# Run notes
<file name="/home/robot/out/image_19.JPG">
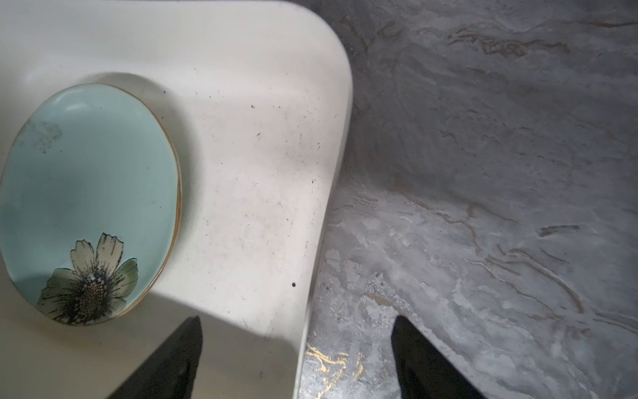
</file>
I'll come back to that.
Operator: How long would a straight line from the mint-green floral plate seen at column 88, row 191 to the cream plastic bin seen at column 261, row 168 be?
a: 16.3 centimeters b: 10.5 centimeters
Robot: a
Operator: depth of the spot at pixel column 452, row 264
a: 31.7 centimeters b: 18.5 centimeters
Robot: b
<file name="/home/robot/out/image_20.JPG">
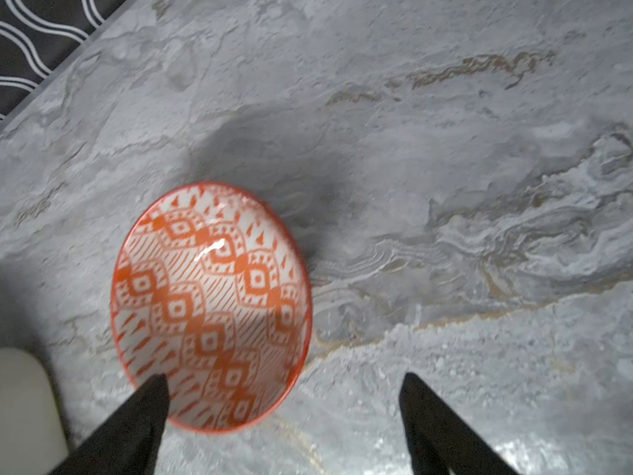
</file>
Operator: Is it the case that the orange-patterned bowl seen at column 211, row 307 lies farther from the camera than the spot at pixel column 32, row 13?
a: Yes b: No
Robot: b
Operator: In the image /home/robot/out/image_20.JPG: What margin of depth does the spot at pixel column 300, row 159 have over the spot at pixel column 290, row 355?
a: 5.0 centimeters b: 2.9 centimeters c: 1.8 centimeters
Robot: a
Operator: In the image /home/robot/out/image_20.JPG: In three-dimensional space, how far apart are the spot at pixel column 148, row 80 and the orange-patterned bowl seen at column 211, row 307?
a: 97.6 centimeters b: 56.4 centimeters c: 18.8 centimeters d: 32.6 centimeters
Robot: c
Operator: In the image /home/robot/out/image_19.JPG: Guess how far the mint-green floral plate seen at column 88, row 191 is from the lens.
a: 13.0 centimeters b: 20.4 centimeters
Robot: b
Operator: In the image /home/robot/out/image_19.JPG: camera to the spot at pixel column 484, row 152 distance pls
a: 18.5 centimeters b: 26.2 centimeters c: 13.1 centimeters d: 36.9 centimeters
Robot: a
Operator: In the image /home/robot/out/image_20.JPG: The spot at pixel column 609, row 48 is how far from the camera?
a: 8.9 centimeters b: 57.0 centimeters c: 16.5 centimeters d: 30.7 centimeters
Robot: c
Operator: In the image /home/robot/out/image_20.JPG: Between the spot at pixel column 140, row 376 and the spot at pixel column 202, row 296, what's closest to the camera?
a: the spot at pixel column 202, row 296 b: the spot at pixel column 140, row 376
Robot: b
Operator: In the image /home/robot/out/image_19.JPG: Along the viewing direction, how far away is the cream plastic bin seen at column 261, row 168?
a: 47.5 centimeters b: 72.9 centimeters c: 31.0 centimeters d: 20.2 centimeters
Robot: d
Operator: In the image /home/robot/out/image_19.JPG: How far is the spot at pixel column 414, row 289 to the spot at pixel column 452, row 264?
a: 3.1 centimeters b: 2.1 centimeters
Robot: a
